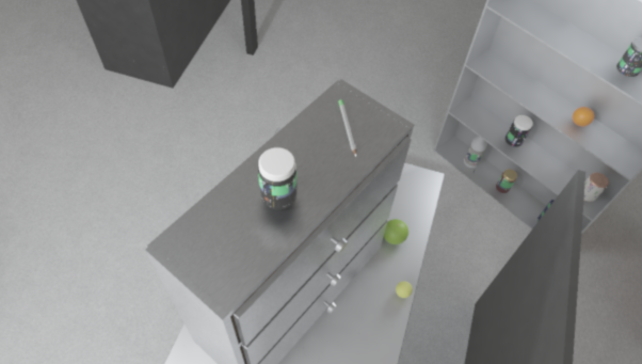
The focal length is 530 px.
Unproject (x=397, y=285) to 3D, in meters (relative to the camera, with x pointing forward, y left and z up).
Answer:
(1.378, -0.196, -0.267)

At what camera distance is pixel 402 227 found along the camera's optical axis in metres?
1.435

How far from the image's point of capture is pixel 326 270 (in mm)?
1123

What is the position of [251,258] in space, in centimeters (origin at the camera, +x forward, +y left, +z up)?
(88.4, 11.6, -12.8)

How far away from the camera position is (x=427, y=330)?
2189 mm

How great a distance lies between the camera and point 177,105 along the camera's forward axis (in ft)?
9.206

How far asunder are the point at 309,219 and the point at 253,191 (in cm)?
11.6

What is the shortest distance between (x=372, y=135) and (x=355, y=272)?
1.551ft

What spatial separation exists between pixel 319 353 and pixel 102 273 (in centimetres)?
134.1

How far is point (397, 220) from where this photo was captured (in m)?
1.450

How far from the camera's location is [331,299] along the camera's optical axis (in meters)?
1.329

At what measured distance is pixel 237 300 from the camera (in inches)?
33.20

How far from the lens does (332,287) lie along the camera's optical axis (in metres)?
1.261

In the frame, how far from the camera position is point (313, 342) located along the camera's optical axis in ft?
4.325

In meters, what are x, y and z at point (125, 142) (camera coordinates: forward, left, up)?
(2.659, 0.980, 0.197)

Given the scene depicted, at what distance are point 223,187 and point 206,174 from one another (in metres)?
1.655
